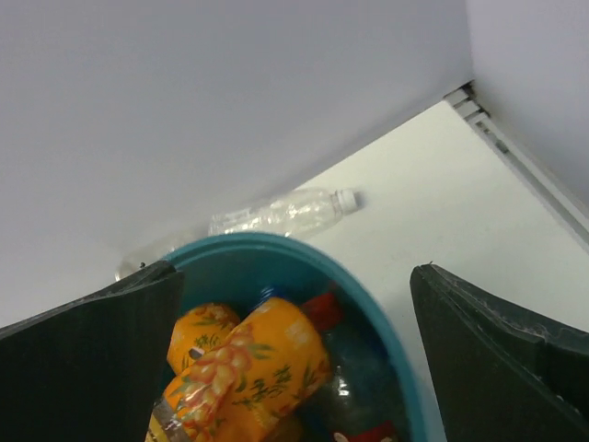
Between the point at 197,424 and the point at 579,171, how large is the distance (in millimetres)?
469

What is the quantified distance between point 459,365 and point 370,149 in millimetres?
520

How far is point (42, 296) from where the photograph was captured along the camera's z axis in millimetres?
649

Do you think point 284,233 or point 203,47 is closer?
point 203,47

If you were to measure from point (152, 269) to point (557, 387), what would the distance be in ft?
0.364

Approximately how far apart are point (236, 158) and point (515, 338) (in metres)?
0.509

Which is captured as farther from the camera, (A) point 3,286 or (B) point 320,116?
(A) point 3,286

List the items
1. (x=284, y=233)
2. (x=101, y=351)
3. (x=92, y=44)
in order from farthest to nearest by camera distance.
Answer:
(x=284, y=233) → (x=92, y=44) → (x=101, y=351)

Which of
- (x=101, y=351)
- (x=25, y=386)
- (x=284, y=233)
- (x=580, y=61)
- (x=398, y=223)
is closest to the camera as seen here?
(x=25, y=386)

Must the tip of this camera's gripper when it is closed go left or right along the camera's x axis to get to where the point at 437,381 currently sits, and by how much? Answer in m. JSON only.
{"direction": "right", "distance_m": 0.044}

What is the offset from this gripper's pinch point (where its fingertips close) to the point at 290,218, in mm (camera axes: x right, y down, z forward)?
(-6, -21, 446)

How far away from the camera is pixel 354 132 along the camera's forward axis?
0.593 m

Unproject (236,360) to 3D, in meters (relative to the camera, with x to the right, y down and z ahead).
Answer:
(-0.032, 0.077, 0.221)

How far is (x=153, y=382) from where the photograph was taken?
0.408 ft

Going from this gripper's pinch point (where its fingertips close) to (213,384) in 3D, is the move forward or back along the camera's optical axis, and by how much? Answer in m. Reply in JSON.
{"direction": "forward", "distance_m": 0.067}

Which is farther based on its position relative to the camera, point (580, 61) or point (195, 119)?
point (195, 119)

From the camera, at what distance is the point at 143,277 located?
0.121 metres

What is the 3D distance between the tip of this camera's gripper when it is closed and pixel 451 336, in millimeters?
60

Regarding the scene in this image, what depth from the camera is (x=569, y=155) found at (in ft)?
1.462

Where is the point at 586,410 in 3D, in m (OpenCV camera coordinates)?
(0.045, 0.029, 0.059)

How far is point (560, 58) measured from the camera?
375 millimetres

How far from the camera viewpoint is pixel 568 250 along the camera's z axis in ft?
1.381

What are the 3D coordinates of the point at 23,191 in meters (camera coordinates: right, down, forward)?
(-0.333, -0.037, 0.493)

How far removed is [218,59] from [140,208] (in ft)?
0.808

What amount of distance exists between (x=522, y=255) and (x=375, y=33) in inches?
12.25

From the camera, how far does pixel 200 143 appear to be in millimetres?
521

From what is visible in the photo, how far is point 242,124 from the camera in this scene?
520 millimetres
